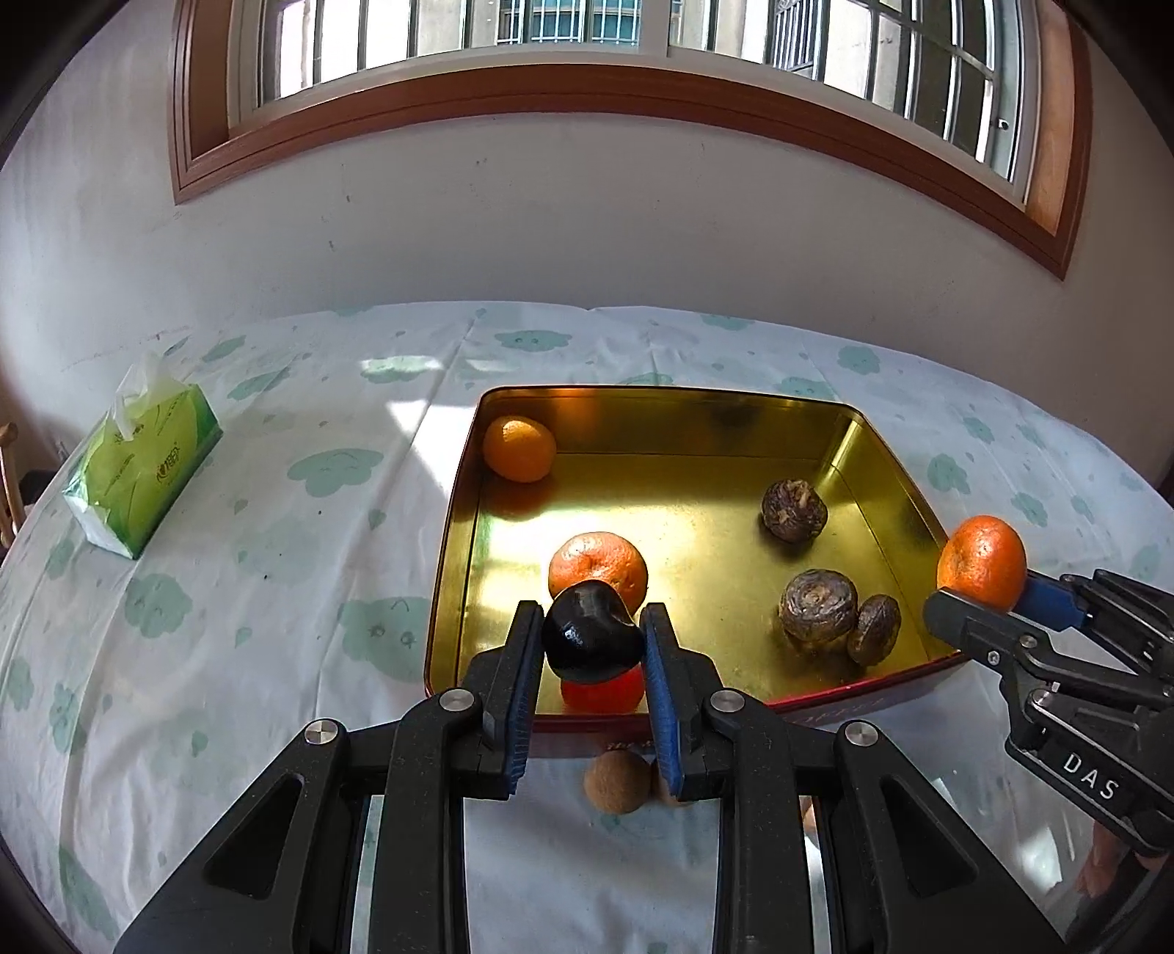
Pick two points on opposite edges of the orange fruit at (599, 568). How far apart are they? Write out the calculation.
True size ≈ 4.0 cm
Edges: (551, 558), (647, 578)
Size in the image = √((647 − 551)² + (578 − 558)²) = 98 px
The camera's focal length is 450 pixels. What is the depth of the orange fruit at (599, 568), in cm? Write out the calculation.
Depth = focal length × true size / size in the image = 450 × 4.0 / 98 = 18.4 cm
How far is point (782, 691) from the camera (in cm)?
17.4
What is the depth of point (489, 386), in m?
0.33
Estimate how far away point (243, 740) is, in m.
0.13
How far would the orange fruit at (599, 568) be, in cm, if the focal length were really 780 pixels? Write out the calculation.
Depth = focal length × true size / size in the image = 780 × 4.0 / 98 = 31.8 cm
